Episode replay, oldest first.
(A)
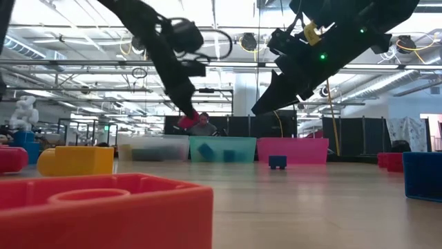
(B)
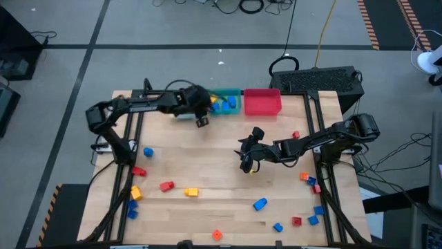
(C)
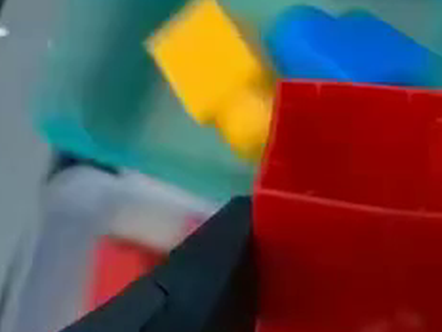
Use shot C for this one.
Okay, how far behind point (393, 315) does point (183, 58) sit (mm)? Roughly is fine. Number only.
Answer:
129
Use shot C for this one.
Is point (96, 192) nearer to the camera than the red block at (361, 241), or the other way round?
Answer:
red block at (361, 241)
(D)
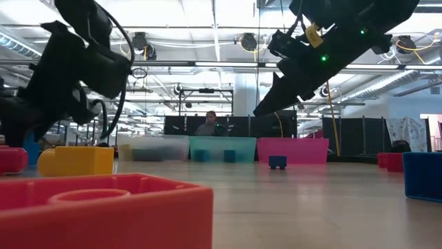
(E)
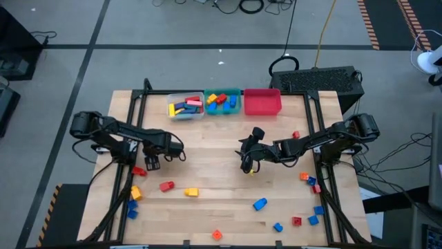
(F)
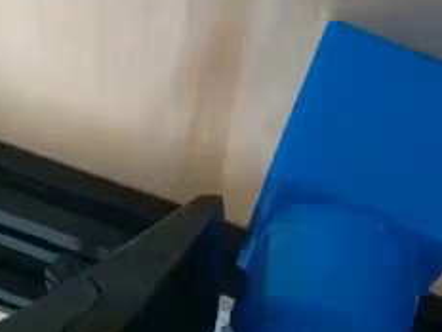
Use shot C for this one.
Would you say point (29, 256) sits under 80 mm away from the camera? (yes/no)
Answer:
No
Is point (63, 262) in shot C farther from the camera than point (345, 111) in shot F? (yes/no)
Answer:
Yes
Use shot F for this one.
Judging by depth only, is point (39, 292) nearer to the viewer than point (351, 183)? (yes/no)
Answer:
No
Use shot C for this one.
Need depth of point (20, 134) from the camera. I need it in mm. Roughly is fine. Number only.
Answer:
1433
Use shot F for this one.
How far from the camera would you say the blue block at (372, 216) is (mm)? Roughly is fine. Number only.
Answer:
86
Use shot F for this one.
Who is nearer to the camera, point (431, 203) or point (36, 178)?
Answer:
point (431, 203)
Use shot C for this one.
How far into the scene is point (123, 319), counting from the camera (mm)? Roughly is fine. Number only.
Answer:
68
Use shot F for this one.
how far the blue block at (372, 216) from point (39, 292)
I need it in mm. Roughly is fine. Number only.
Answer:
150
